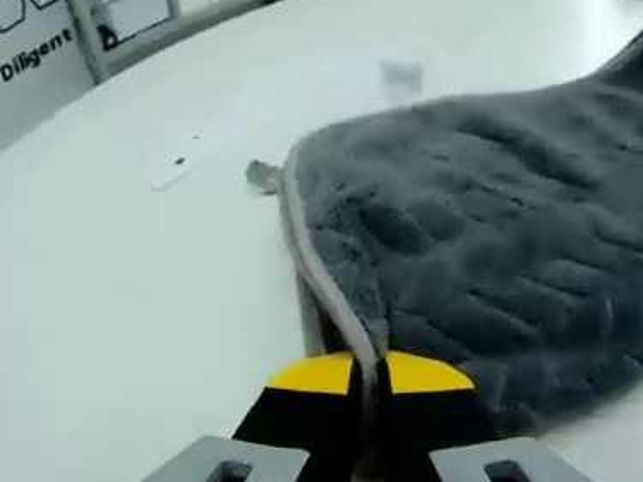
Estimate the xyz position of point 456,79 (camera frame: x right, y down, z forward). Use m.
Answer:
(0.119, -0.142, 0.285)

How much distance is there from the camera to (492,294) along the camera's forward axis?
4.63 inches

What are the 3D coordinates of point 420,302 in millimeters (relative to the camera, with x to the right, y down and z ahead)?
(34, 22, 121)

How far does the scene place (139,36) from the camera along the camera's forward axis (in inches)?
60.83

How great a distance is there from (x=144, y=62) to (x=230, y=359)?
2.484 ft

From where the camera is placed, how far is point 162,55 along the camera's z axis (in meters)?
0.655

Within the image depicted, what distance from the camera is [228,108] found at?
0.337m

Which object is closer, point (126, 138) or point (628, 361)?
point (628, 361)

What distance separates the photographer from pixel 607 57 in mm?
275

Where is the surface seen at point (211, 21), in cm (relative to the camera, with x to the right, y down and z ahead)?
(-82.6, -150.8, 215.7)

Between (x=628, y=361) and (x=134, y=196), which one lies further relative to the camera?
(x=134, y=196)

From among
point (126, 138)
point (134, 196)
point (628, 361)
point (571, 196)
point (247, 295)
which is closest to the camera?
point (628, 361)

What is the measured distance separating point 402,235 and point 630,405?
0.381 ft

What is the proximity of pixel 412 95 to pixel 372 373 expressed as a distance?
246 mm

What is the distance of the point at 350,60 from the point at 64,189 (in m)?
0.343

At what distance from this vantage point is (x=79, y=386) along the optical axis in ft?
0.491

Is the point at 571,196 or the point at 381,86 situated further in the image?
the point at 381,86

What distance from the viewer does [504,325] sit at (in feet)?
0.362

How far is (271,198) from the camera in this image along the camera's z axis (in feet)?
0.724

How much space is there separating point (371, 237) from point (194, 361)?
9.6 cm

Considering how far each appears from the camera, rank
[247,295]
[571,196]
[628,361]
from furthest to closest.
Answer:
[247,295] > [571,196] > [628,361]

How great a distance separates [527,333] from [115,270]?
0.223m

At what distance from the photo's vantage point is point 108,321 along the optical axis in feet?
0.582
